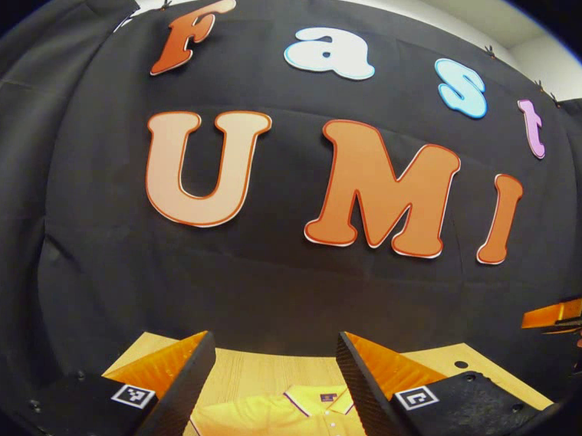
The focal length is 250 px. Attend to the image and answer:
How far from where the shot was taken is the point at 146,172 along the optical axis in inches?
21.41

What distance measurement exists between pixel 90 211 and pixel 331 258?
64.5cm

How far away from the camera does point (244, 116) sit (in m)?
0.541

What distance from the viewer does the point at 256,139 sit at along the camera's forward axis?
54.8 cm

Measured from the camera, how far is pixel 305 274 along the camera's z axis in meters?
0.583

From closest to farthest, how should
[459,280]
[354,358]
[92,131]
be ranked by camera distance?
[354,358]
[92,131]
[459,280]

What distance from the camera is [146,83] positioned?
0.504 meters

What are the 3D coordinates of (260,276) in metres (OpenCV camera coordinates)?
(-0.074, 0.161, 0.579)

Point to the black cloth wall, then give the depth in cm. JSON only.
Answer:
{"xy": [277, 278], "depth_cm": 58.3}

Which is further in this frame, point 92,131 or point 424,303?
point 424,303

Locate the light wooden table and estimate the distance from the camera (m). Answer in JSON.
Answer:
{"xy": [261, 371], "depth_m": 0.525}

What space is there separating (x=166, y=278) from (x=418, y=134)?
781mm

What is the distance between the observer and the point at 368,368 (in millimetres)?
96

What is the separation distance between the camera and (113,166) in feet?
1.697

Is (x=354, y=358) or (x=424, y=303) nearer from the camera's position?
(x=354, y=358)

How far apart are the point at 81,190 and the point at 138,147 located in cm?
20.5

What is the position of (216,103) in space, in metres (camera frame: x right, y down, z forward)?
(-0.180, -0.331, 0.534)

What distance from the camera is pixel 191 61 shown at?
0.512 metres

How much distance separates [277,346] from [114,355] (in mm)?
523
